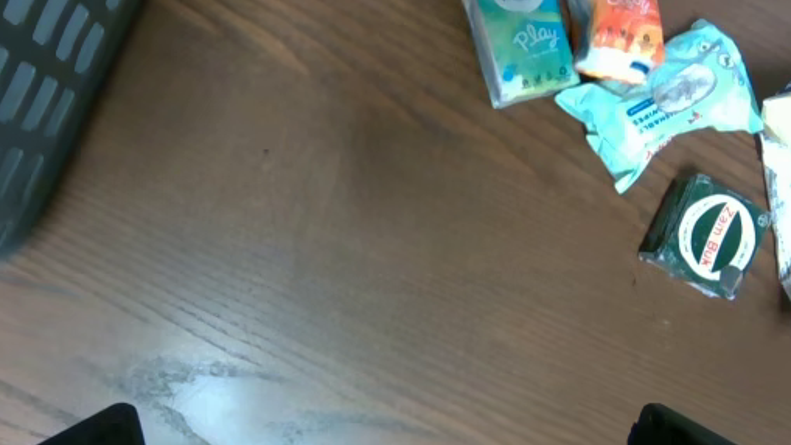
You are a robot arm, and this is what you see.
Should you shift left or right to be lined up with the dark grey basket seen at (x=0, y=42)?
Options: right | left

left

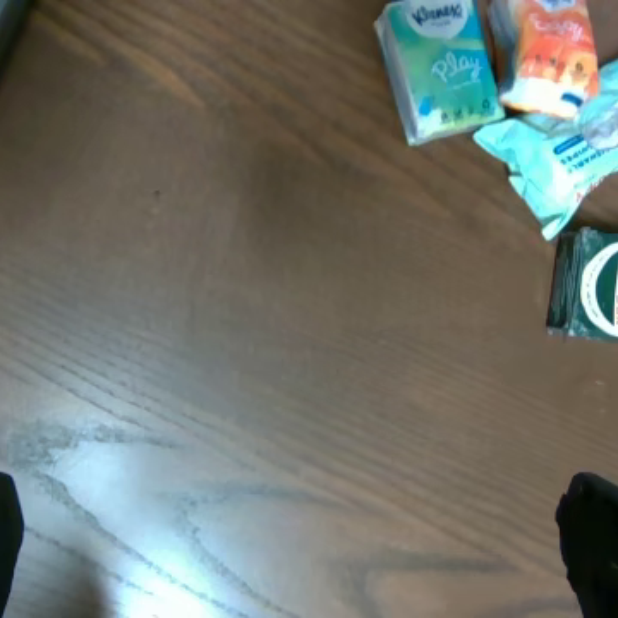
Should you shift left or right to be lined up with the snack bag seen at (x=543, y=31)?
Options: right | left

right

